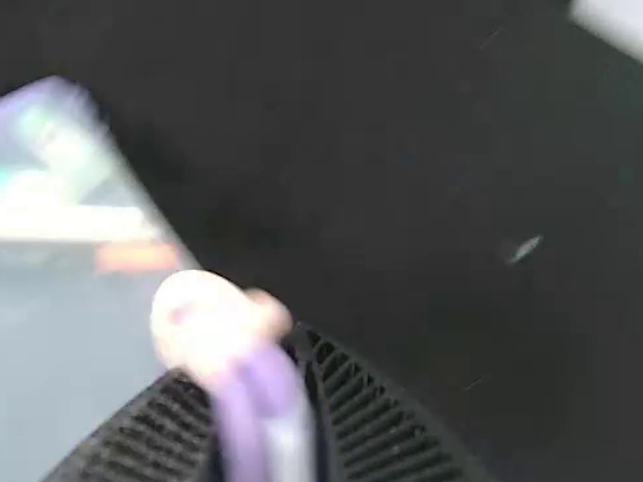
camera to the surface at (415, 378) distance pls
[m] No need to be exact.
0.34 m
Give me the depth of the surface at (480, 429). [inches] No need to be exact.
14 in
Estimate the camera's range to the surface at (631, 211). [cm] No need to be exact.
40 cm
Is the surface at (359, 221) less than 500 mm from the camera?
yes
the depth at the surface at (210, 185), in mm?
323 mm
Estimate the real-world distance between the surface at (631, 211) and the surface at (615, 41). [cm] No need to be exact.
12 cm
